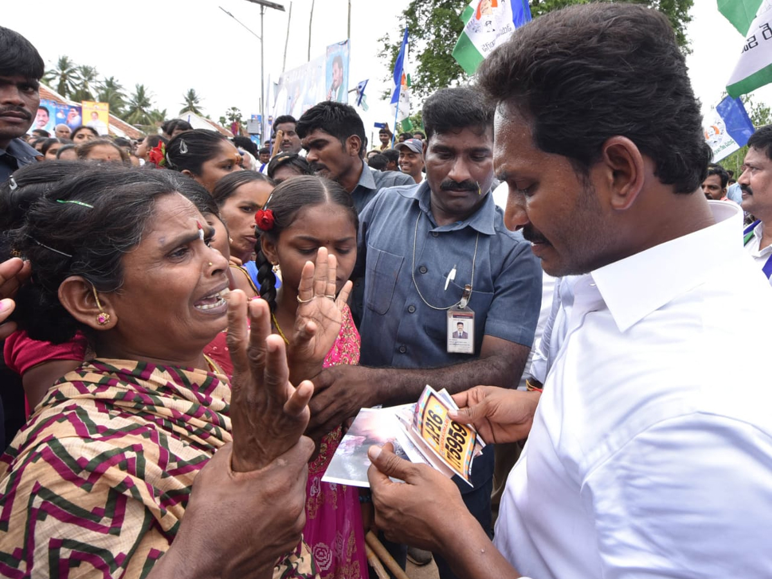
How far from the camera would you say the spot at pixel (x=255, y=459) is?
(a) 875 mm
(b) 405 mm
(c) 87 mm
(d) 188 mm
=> a
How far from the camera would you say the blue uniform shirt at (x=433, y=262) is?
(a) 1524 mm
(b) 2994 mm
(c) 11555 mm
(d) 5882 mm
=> a
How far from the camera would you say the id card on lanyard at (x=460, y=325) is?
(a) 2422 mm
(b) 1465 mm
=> b
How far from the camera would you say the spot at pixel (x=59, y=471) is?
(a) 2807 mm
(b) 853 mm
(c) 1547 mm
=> b
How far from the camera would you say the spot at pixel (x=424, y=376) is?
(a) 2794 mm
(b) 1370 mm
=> b
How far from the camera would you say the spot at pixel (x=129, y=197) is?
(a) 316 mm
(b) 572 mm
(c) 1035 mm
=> c
